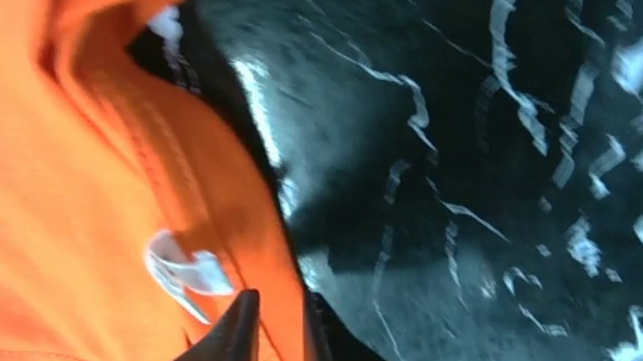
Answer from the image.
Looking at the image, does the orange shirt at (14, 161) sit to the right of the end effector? nope
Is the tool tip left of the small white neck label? nope
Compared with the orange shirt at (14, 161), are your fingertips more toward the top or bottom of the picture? bottom
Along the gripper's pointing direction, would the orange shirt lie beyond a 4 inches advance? nope
